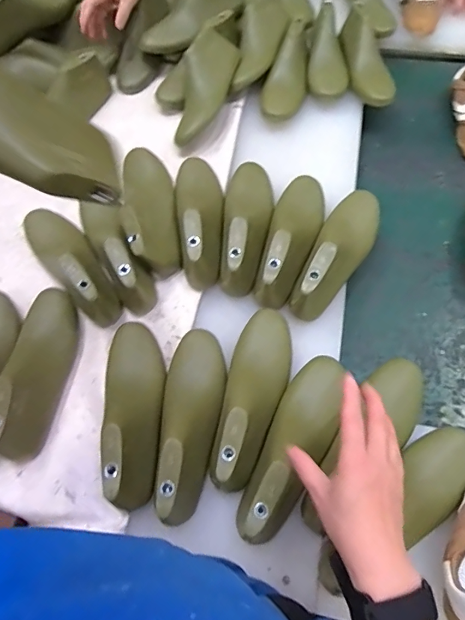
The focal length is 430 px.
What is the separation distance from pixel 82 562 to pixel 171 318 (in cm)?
41.4

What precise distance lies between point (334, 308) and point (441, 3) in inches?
31.55

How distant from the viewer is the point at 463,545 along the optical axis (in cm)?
47.6

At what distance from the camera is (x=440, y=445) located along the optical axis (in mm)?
546

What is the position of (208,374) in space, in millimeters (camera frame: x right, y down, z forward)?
(-32, 88, 582)

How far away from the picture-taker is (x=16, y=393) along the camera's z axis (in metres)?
0.554

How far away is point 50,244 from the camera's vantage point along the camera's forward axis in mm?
670

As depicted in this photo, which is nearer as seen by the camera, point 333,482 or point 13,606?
point 13,606

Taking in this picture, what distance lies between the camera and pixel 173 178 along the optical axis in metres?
0.765

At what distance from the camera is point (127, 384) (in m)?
0.571

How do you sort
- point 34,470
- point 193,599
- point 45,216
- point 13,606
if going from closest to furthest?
point 13,606, point 193,599, point 34,470, point 45,216

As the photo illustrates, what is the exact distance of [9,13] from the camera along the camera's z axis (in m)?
0.763

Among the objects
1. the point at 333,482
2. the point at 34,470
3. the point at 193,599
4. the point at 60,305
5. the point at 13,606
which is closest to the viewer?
the point at 13,606

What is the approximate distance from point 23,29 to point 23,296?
0.521 meters

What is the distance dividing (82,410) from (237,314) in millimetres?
264

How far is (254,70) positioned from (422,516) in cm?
81.7

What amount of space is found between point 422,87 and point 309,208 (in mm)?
446

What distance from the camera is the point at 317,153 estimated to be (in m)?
0.799

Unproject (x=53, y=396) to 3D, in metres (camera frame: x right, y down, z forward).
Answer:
(-0.253, 0.122, 0.607)

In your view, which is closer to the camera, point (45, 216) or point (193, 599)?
point (193, 599)

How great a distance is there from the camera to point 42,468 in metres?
0.576

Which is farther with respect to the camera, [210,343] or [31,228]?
[31,228]

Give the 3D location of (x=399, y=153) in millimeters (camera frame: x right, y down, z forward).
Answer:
(336, -315, 863)
